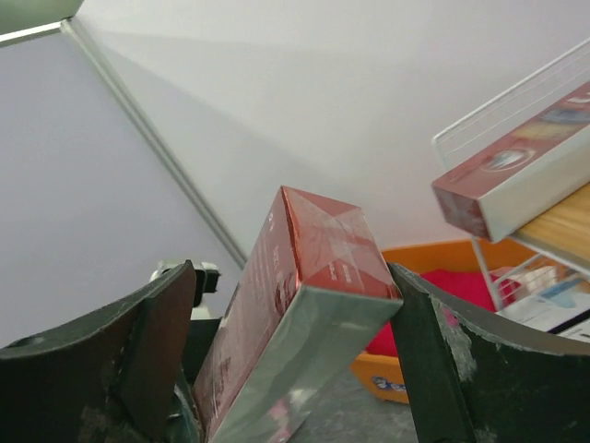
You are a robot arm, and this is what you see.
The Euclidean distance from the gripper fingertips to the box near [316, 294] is 4 centimetres.
